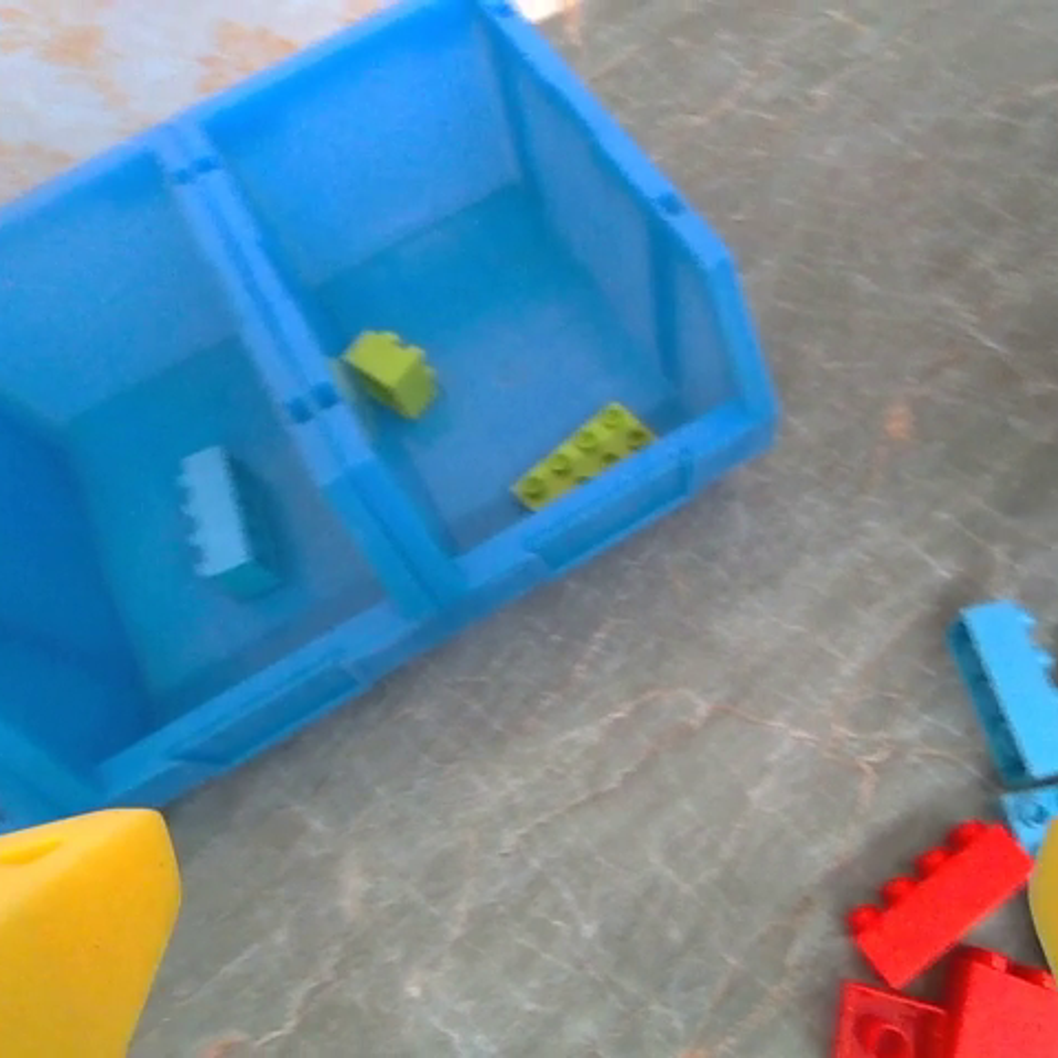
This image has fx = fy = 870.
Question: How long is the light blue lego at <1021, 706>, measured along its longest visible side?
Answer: 64mm

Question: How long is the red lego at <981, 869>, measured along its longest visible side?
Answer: 64mm

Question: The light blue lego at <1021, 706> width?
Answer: 29mm

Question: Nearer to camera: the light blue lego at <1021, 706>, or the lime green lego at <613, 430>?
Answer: the light blue lego

